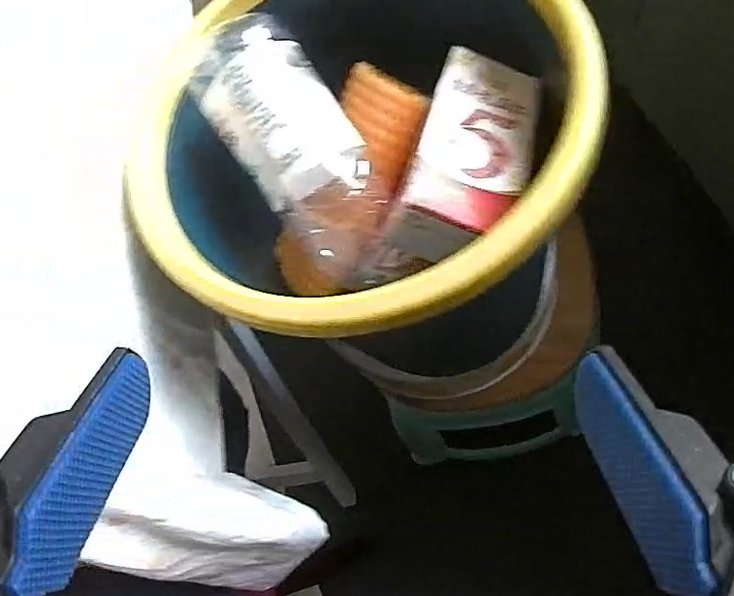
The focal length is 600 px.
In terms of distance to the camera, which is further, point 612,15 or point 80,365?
point 612,15

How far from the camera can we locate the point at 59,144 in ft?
0.79

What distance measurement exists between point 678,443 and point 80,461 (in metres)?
0.09

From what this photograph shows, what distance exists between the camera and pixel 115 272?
0.859 feet

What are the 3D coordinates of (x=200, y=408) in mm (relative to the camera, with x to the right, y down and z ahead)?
(-88, 61, 307)

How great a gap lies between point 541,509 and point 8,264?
0.74 metres

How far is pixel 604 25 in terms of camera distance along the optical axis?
77.4cm

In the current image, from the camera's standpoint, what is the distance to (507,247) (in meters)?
0.21

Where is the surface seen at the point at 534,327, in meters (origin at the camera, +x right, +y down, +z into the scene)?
(0.135, 0.026, 0.472)

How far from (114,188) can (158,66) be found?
10.3 centimetres

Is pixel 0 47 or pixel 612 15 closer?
pixel 0 47

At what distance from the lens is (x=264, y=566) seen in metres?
0.29

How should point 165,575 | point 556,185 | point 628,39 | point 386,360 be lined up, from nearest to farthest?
point 556,185
point 165,575
point 386,360
point 628,39

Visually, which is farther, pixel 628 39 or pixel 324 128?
pixel 628 39

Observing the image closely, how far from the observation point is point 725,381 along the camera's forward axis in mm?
717

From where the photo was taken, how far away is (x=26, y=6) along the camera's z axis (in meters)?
0.30

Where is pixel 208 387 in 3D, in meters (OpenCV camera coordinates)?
(-0.085, 0.050, 0.316)

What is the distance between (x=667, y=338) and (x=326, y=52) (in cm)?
64.4

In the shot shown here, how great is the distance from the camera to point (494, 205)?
260 millimetres

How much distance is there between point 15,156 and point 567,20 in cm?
26.6

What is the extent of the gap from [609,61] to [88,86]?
0.81 m

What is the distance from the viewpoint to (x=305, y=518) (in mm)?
293

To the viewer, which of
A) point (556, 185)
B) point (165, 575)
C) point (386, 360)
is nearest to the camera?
point (556, 185)
